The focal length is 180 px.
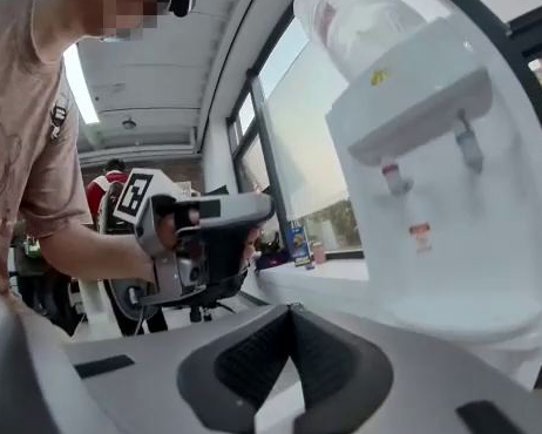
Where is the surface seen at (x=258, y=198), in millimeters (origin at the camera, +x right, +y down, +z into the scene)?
(-13, -19, 186)

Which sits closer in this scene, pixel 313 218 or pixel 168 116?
pixel 313 218

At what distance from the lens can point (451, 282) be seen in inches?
7.01

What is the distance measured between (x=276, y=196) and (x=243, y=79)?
1.586 metres

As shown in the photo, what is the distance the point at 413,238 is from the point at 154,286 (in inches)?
14.49

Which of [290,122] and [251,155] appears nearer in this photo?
[290,122]

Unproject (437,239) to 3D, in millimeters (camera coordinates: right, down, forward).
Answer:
(244, 34, 198)

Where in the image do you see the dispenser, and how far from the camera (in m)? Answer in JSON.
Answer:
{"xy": [439, 154], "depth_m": 0.179}

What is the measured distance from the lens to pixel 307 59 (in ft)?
3.484

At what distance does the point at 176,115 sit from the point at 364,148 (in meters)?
3.171

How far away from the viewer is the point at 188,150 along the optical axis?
2986mm

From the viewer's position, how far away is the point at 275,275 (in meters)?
1.254

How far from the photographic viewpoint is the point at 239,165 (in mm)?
2413

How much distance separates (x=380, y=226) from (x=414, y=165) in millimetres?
117

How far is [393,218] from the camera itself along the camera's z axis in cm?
25.8

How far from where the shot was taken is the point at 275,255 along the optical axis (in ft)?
5.139

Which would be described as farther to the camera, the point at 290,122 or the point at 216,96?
the point at 216,96

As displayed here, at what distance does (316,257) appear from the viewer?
3.797ft
